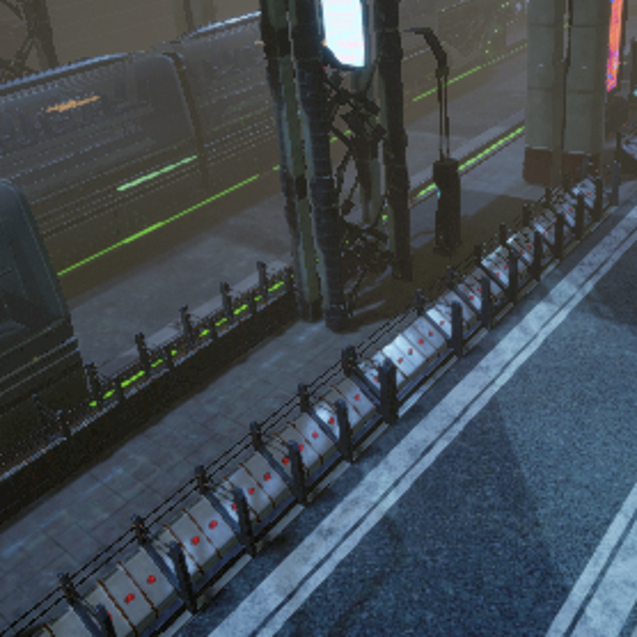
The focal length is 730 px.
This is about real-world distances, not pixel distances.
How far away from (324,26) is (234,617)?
31.8 feet

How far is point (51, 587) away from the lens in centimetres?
1126

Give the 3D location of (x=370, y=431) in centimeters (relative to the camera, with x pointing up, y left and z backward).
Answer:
(-194, -87, -1339)

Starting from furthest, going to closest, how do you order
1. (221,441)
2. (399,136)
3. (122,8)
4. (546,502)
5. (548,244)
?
(122,8) > (548,244) > (399,136) > (221,441) > (546,502)

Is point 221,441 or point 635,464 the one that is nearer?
point 635,464

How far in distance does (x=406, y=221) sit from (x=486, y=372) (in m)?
4.29

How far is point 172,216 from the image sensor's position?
2534cm

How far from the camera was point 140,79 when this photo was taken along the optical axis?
77.1 ft

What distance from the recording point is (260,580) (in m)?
11.0

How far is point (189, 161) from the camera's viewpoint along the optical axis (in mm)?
23435

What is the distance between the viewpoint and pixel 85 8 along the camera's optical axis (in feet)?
123

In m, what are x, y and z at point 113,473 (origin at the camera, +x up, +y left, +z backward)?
(-2.68, 3.69, -13.25)

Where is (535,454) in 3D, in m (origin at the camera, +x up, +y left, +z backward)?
(-2.18, -3.56, -12.70)

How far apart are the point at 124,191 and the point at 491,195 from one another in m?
11.1

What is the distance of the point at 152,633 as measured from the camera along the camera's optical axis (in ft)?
33.7

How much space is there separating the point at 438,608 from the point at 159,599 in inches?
150

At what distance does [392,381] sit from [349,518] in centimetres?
258

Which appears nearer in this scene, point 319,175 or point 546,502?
point 546,502

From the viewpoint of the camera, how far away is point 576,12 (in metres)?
19.0

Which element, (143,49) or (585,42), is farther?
(143,49)

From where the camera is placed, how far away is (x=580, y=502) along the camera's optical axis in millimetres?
11745

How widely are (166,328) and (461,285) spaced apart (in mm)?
7172

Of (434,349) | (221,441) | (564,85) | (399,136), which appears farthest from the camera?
(564,85)
